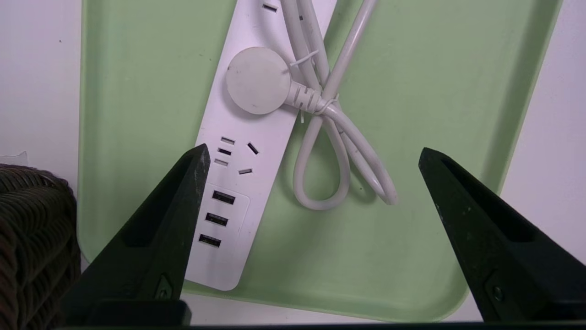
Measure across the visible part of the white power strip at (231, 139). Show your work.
Physical size ≈ 5.0 cm
Endpoints: (199, 130), (283, 154)
Size in pixels = √((283 − 199)² + (154 − 130)²) = 87 px
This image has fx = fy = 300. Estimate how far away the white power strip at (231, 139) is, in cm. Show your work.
Distance = focal length × physical size ÷ size in pixels = 300 × 5.0 ÷ 87 = 17.2 cm
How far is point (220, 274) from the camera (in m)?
0.20
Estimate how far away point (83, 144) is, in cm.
18.2
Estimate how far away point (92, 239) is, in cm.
19.7
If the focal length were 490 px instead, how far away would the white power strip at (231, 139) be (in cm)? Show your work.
Distance = focal length × physical size ÷ size in pixels = 490 × 5.0 ÷ 87 = 28.2 cm
